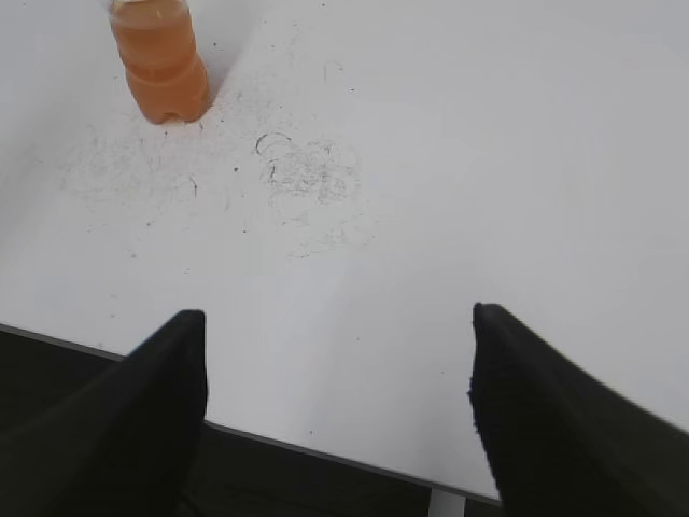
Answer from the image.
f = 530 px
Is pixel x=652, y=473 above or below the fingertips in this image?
below

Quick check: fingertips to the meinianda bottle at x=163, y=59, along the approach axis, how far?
30.0cm

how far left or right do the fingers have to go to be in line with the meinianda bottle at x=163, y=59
12.1cm left

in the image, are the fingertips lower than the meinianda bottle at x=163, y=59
yes

